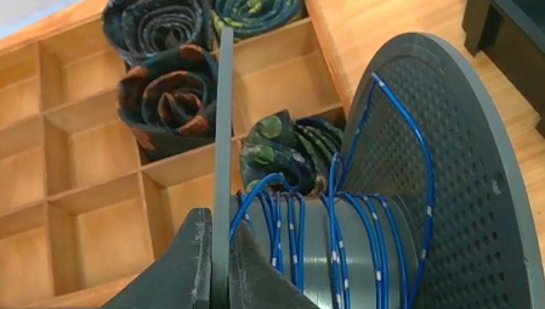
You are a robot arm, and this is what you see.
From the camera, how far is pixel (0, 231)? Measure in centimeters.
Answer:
~44 centimeters.
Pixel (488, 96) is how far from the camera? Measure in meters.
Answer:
~0.14 meters.
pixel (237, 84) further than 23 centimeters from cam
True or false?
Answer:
True.
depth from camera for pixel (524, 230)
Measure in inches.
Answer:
~4 inches.
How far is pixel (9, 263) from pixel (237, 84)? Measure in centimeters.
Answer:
~26 centimeters.
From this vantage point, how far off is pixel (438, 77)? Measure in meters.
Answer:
~0.16 meters.
